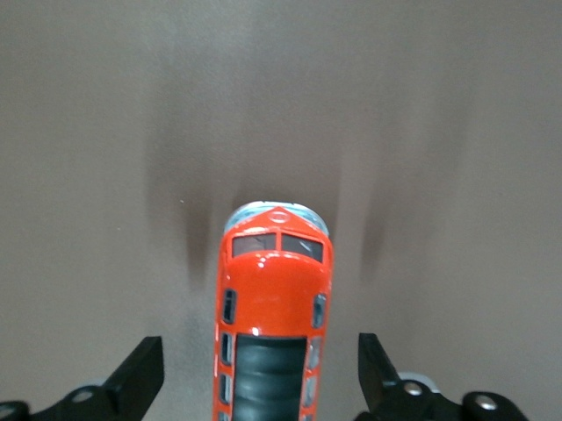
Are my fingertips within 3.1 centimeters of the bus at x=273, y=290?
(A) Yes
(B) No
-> (B)
